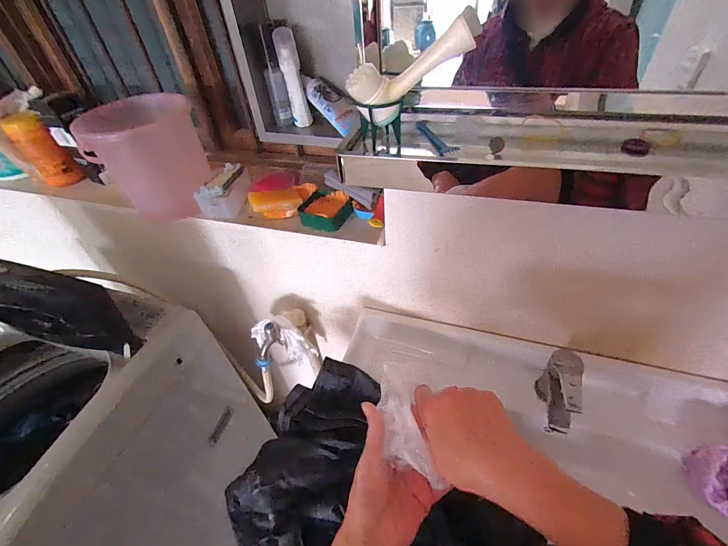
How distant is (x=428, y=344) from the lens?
678 millimetres

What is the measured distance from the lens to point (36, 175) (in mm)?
646

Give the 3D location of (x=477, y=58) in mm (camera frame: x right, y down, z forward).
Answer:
(257, -486, 758)

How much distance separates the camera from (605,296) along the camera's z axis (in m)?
0.550

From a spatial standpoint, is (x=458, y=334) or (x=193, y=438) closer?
(x=458, y=334)

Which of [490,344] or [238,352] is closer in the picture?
[490,344]

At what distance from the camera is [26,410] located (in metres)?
0.690

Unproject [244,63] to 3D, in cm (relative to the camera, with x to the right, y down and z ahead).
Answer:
(-17.4, -30.5, 48.7)

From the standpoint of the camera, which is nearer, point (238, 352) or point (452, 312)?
point (452, 312)

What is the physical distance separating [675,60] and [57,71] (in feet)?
4.757

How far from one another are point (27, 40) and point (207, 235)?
1.377 ft

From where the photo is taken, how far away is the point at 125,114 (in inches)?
19.87

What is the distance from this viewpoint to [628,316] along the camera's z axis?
1.832 feet

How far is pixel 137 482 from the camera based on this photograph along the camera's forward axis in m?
0.595

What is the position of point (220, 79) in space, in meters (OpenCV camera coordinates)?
(-0.265, -0.358, 0.619)

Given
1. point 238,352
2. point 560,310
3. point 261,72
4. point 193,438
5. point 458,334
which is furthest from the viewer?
point 238,352

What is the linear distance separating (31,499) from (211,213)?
0.462 metres

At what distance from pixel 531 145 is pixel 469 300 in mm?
313

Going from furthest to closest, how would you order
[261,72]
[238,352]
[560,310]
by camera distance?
[238,352] > [560,310] > [261,72]

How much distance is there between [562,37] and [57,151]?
99.8 centimetres

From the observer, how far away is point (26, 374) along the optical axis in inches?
27.52

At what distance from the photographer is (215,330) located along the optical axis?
0.864 m

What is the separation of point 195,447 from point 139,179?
22.59 inches
